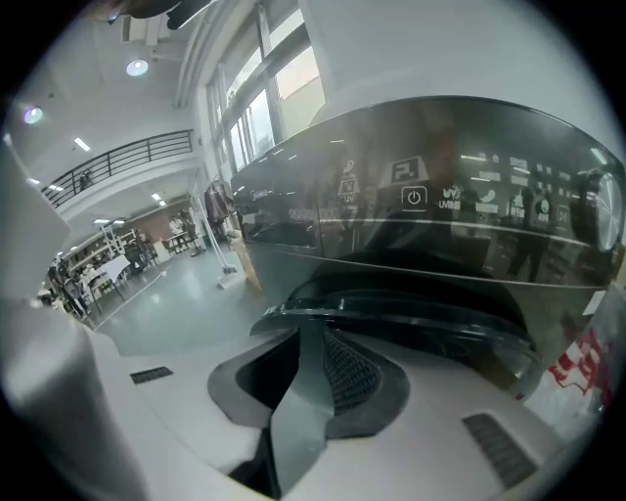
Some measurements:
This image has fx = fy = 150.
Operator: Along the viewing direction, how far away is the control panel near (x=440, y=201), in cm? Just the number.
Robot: 8.5
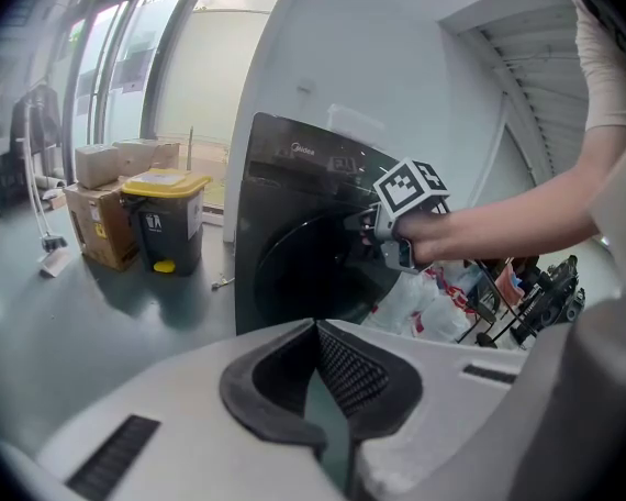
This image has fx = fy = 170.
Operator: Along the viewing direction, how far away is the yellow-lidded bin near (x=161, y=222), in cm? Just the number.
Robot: 64.3
